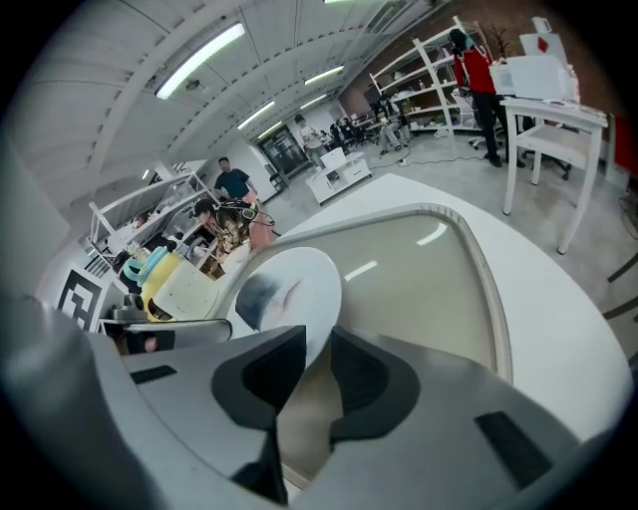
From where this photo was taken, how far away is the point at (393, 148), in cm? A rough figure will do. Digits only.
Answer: 271
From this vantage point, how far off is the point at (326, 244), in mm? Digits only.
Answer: 201
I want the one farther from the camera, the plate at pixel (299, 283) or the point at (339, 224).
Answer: point at (339, 224)
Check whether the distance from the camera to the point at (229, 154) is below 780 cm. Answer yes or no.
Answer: yes
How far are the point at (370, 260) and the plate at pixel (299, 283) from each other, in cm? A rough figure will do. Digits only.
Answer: 7
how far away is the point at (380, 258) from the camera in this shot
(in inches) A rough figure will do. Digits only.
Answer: 5
